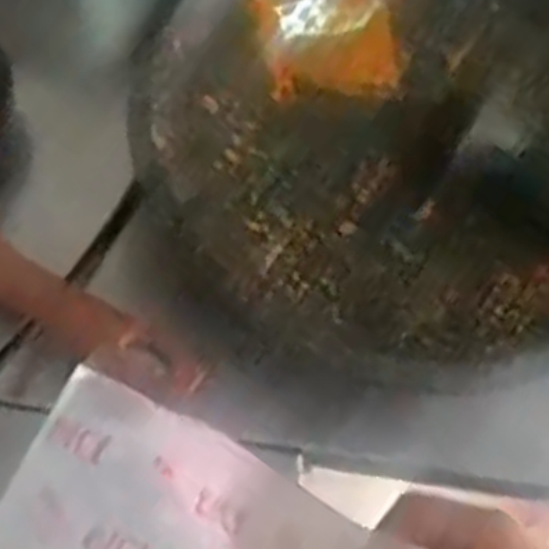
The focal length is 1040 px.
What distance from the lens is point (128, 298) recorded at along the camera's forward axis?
1.949 feet

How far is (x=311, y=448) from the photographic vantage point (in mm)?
611

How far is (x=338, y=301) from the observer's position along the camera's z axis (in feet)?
2.003

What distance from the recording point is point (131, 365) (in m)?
0.595

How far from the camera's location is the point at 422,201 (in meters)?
0.655

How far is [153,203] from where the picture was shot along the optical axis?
58.5 cm

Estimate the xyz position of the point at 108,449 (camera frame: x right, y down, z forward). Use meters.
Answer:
(-0.094, 0.099, 0.601)

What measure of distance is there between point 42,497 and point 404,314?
0.227 m

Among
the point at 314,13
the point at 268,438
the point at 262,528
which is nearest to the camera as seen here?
the point at 262,528

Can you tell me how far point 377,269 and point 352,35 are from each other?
7.03 inches

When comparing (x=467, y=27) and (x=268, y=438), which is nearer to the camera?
(x=268, y=438)

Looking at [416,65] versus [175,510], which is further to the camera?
[416,65]

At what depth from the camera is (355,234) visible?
62.7cm

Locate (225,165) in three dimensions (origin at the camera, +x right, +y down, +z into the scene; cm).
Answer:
(-3.0, -6.6, 62.9)

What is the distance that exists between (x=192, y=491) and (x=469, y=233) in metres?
0.224

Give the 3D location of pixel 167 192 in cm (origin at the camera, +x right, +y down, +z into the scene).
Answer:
(-6.1, -4.7, 58.9)

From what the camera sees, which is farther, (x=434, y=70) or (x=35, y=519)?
(x=434, y=70)

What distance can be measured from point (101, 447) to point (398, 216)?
22.4 cm

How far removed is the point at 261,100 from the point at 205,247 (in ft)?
0.423

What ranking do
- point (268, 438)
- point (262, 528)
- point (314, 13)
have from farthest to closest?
point (314, 13) → point (268, 438) → point (262, 528)

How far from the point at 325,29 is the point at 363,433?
273 mm

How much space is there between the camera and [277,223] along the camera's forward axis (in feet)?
2.060

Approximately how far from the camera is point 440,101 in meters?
0.693
